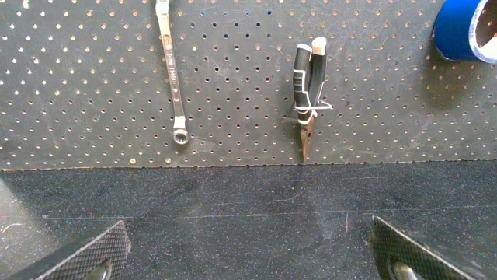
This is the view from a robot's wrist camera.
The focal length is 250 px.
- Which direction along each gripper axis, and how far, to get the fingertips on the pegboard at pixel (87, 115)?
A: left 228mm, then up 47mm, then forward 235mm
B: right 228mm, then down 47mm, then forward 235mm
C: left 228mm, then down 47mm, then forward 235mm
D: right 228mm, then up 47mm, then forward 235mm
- C
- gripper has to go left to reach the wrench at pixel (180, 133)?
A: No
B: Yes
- B
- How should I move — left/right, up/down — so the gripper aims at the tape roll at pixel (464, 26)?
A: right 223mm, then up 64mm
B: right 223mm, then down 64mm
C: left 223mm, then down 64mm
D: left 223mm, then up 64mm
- A
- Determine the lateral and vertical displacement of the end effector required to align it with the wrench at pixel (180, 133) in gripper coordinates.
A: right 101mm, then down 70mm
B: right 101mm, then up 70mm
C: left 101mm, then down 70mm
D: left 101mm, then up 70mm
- C
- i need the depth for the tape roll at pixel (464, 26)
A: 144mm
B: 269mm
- B
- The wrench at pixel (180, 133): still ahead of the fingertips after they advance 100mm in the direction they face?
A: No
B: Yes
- B
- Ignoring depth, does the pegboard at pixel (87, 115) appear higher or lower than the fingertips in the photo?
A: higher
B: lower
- A
